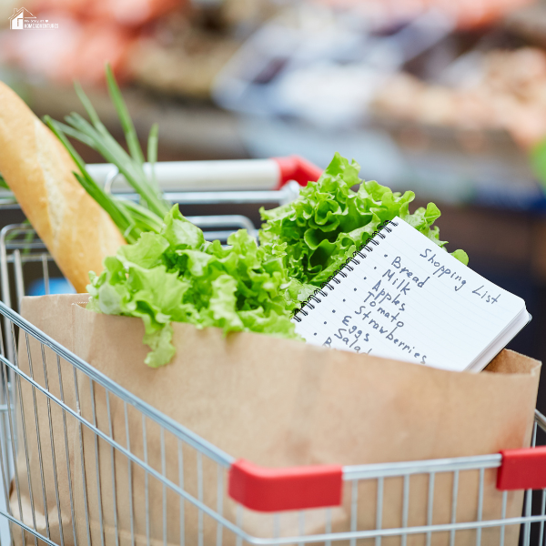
Please compute the straight-line distance between the red corner guard on cart located at column 285, row 486 and the notebook spiral wire binding located at column 344, row 267. Round it. Don't use digits.
=> Twenty-two centimetres.
